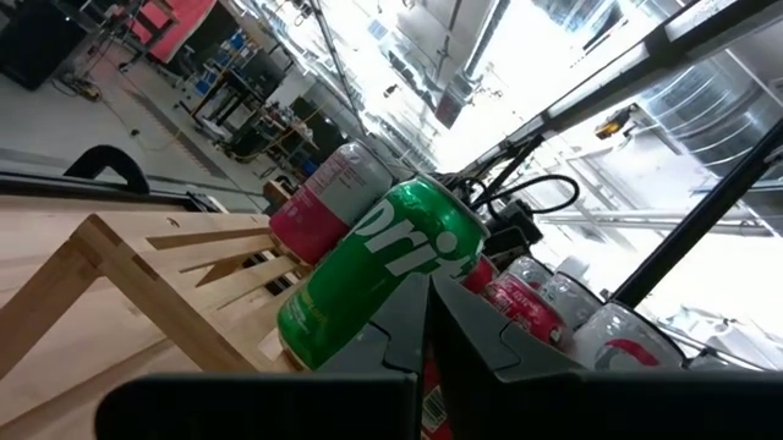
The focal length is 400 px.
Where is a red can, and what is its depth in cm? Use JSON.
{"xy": [351, 181], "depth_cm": 36.2}
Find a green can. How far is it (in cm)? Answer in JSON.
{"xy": [420, 234], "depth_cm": 20.2}
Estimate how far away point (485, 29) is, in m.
3.72
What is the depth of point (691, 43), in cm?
150.0
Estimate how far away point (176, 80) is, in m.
5.53
